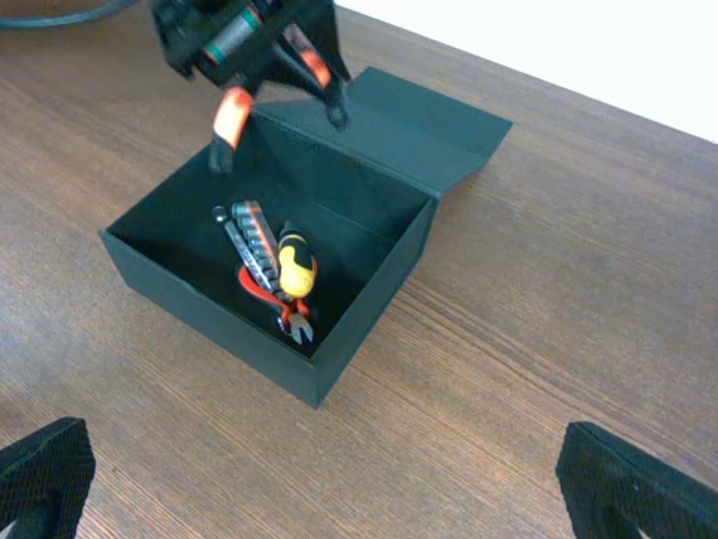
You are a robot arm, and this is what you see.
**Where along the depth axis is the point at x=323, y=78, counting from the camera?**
11.1 inches.

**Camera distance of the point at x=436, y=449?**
14.3 inches.

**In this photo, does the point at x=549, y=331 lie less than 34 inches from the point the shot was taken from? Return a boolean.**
True

